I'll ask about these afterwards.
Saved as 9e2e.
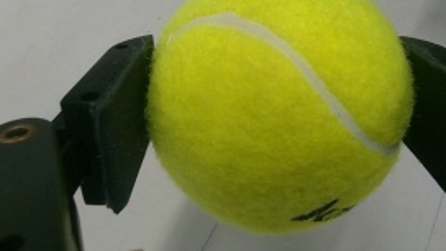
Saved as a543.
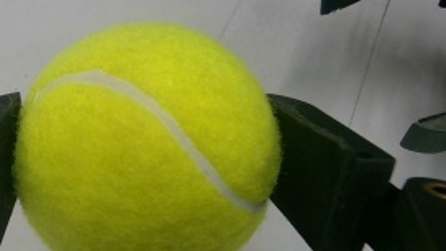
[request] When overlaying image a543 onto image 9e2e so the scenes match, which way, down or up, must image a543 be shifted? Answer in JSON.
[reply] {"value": "up"}
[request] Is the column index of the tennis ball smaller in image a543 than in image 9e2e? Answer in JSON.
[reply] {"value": "yes"}
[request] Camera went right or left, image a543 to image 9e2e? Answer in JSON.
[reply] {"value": "left"}
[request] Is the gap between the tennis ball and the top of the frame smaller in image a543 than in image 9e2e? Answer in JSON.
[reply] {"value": "no"}
